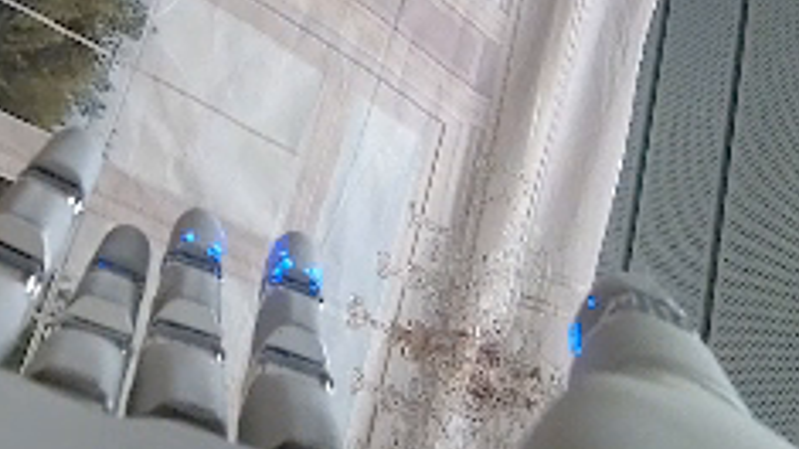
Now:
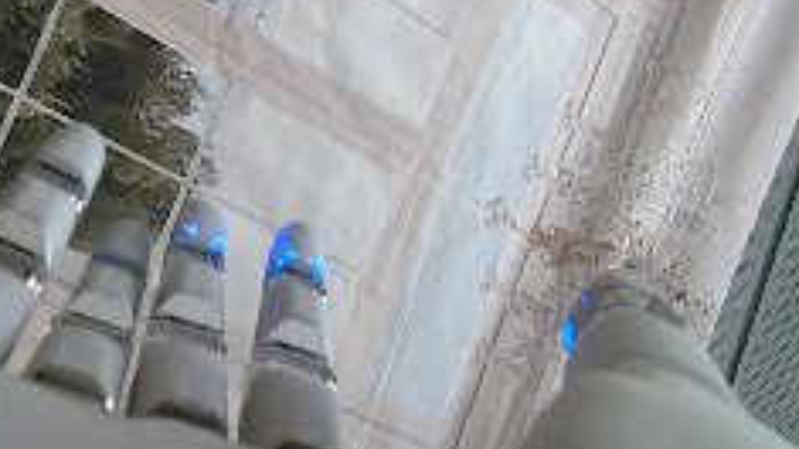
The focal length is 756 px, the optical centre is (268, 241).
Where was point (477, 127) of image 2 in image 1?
[330, 234]
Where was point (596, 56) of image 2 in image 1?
[431, 159]
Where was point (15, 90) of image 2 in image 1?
out of view
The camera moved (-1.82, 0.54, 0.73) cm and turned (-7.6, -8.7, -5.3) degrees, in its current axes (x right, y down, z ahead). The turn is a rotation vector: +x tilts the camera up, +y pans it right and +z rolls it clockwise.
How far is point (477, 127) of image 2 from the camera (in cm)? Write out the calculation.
Same point in image 1: (330, 234)
Lens distortion: small, but non-square pixels can throw off triangulation
Depth ≈ 63.5 cm
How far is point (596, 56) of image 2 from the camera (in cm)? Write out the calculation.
Same point in image 1: (431, 159)
Lens distortion: small, but non-square pixels can throw off triangulation
Depth ≈ 67.4 cm
